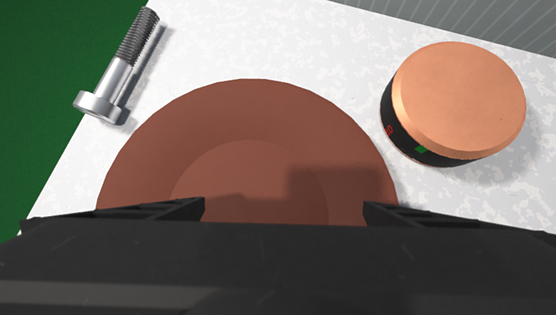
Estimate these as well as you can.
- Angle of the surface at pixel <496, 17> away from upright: 0 deg
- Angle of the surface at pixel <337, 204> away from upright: 69 deg
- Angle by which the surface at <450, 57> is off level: 0 deg
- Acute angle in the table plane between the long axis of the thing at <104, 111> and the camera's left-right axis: 69 deg
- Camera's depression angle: 76 deg
